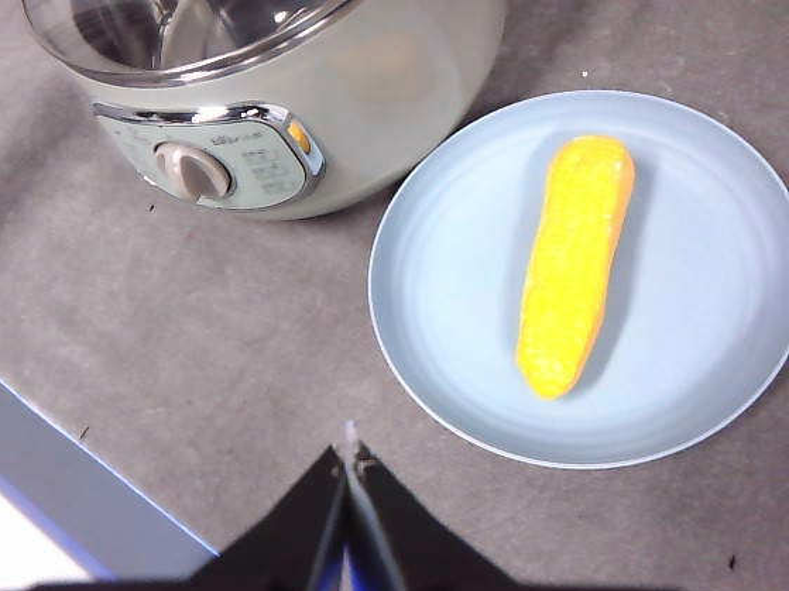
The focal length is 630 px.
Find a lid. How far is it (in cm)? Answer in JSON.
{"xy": [129, 43], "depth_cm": 36.4}
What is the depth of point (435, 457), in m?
0.321
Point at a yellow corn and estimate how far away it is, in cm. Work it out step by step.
Pixel: (593, 172)
Edges: (541, 395), (600, 136)
Apparent span = √((600 − 541)² + (395 − 136)²) = 266 px
Actual span ≈ 13.0 cm
Distance from the camera = focal length × actual span / apparent span = 630 × 13.0 / 266 = 30.8 cm
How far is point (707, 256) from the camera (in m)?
0.311
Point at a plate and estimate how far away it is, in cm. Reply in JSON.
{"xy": [693, 339], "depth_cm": 30.0}
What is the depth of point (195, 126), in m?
0.297
